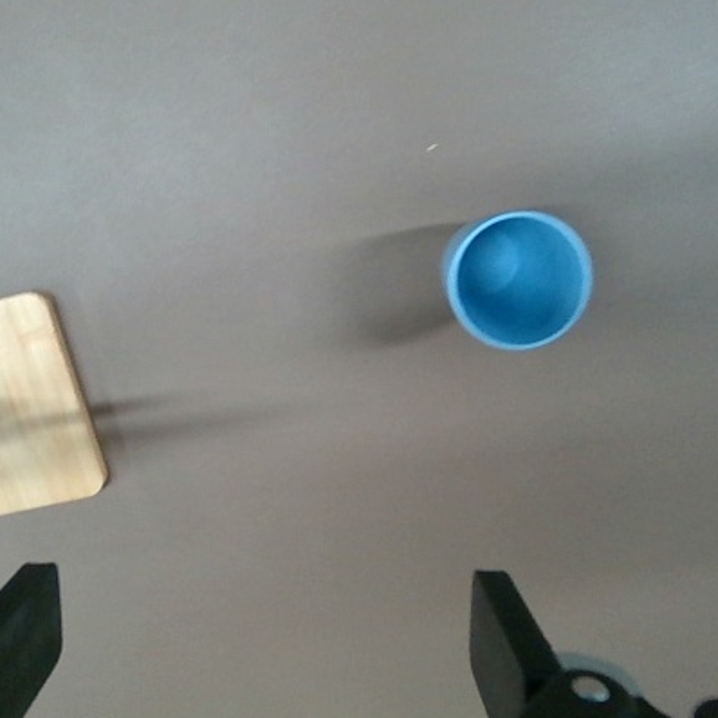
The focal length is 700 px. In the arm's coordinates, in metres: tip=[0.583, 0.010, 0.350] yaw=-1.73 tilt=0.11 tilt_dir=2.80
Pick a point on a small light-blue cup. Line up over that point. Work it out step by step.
Small light-blue cup: at (518, 266)
Where the gripper would land: (305, 337)
Offset right in the picture ≈ 0.150 m
Offset up in the picture ≈ 0.050 m
Picture right, in the arm's axes = (cos(yaw), sin(yaw)) = (cos(-1.73), sin(-1.73)) = (-0.159, -0.987)
Picture up, in the arm's axes = (-sin(yaw), cos(yaw)) = (0.987, -0.159)
Move = offset right × picture right + offset up × picture up = 0.150 × (-0.159, -0.987) + 0.050 × (0.987, -0.159) = (0.026, -0.156) m
New position = tip + move = (0.583, 0.010) + (0.026, -0.156) = (0.609, -0.146) m
Length of the move = √(0.026² + (-0.156)²) = 0.158 m
Lined up already (within 0.02 m)? 0.158 ≥ 0.02, so no
